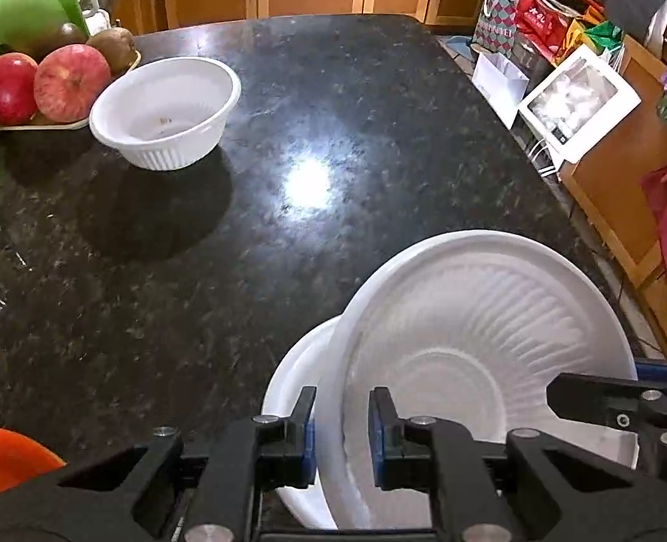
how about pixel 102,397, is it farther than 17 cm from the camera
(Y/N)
Y
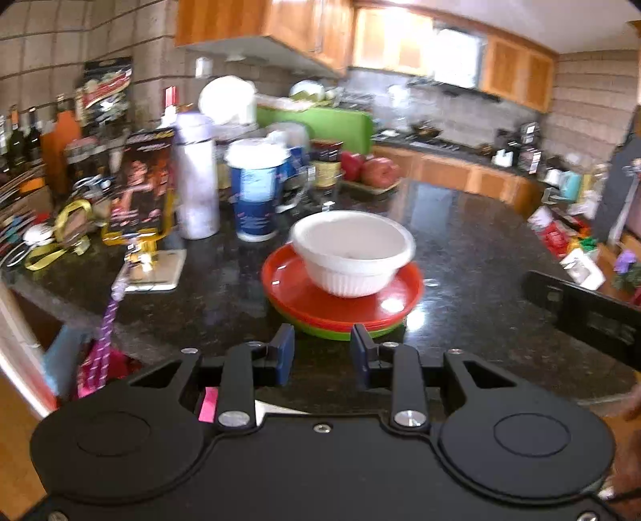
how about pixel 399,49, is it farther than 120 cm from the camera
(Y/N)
Y
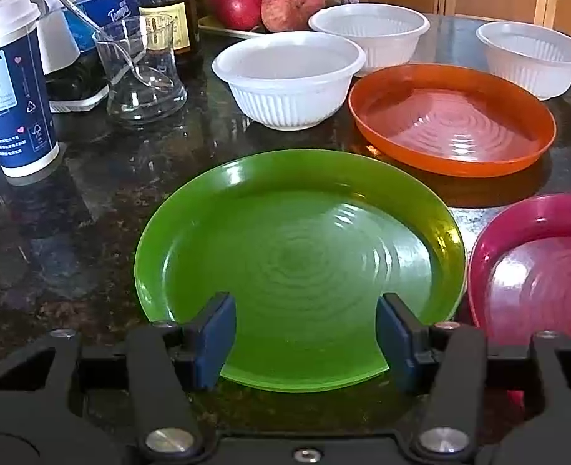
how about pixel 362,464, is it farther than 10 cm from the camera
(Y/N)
N
